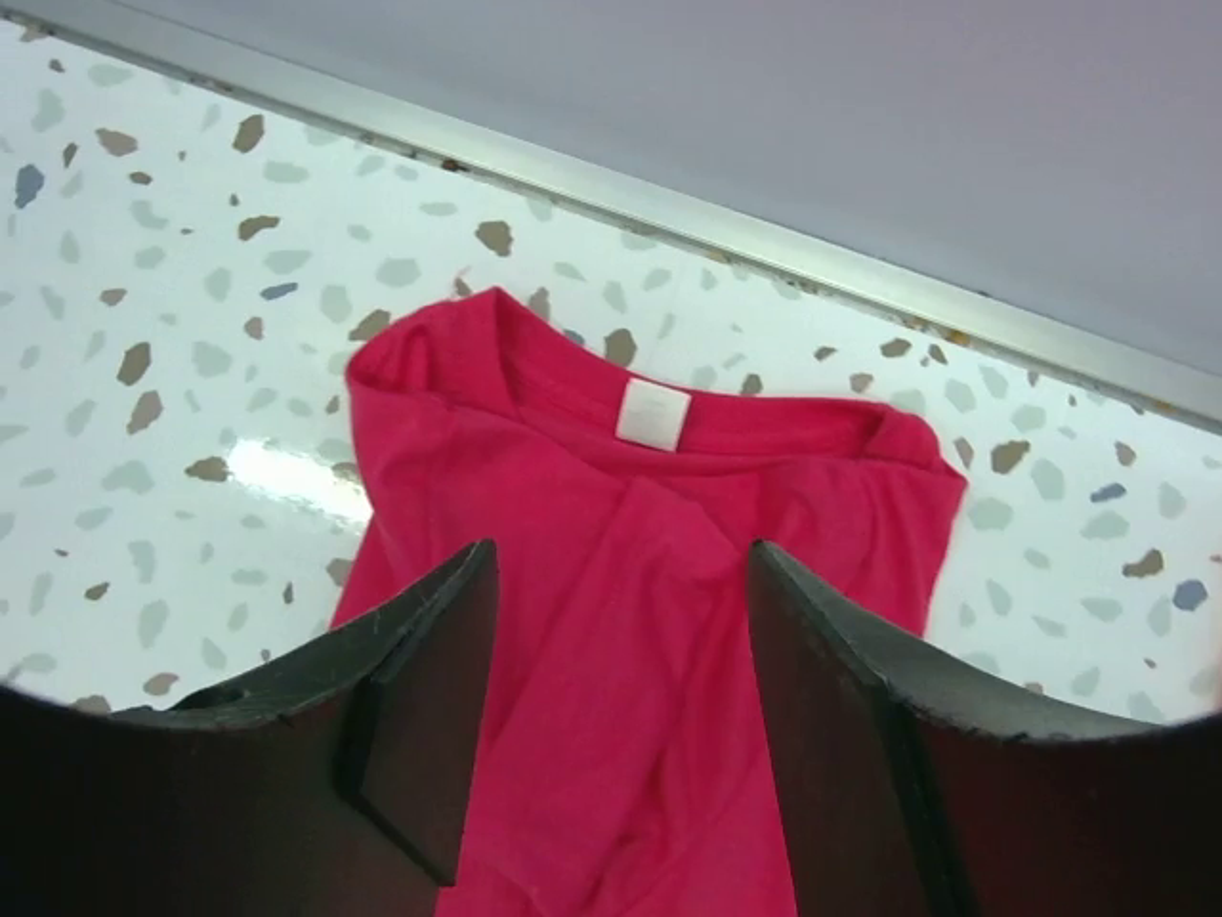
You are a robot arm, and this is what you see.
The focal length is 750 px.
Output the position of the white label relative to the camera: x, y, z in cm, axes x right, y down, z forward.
(1.1, -2.5, 32.2)
